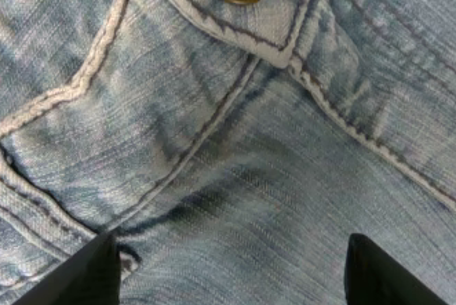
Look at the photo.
[INFO] fingertip approach distance the denim at pixel x=423, y=105: 7 cm
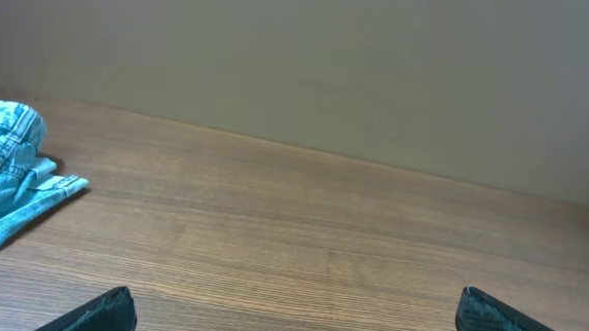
[INFO] fingertip approach distance the denim at pixel x=15, y=189: 23 cm
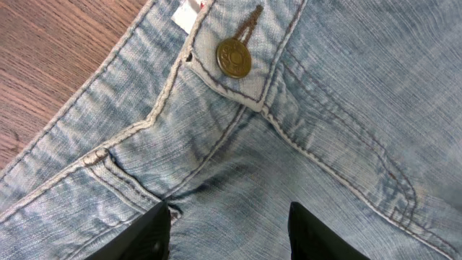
[INFO] fingertip approach distance the denim at pixel x=328, y=133: 7 cm
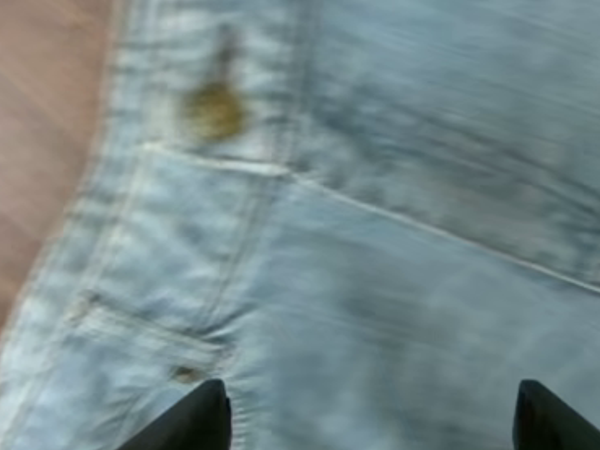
[INFO] fingertip approach distance the denim at pixel x=547, y=182: 12 cm
